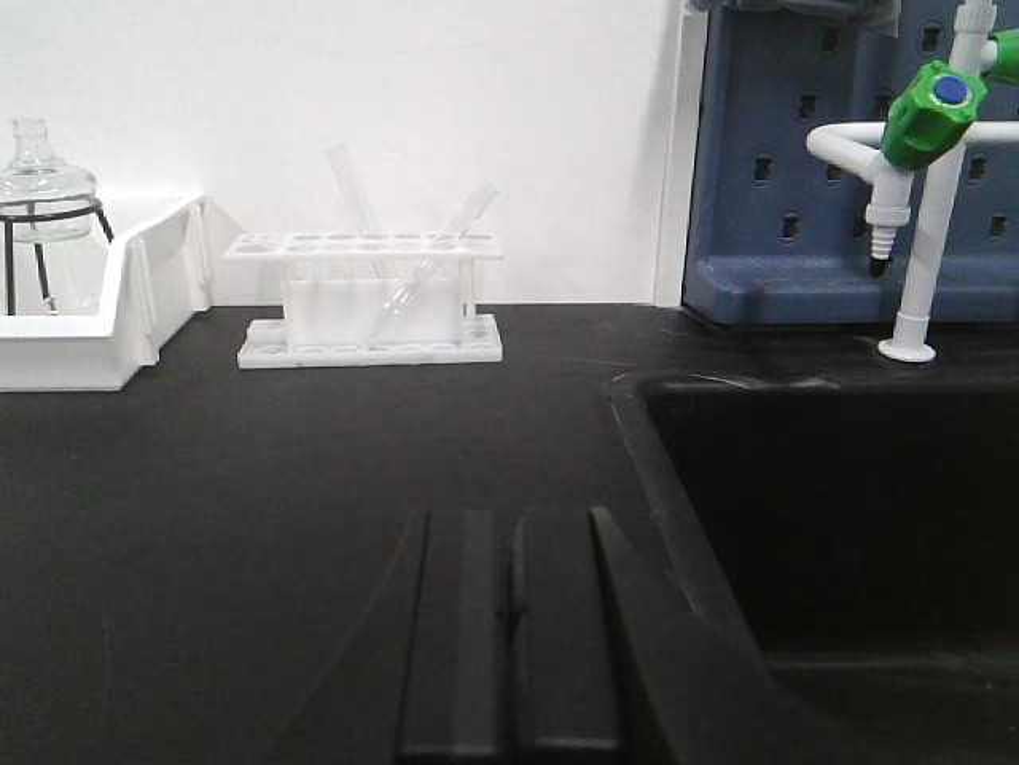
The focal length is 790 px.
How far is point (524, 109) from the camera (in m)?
0.752
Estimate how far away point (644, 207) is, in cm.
79.3
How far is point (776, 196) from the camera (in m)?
0.759
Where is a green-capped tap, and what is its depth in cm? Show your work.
Pixel: (932, 115)
Edges: (902, 95), (958, 139)
Size in pixels = sqrt((958 - 902)^2 + (139 - 95)^2) = 71 px
Actual size ≈ 3.8 cm
Depth = focal length * actual size / size in pixels = 790 * 3.8 / 71 = 42.3 cm
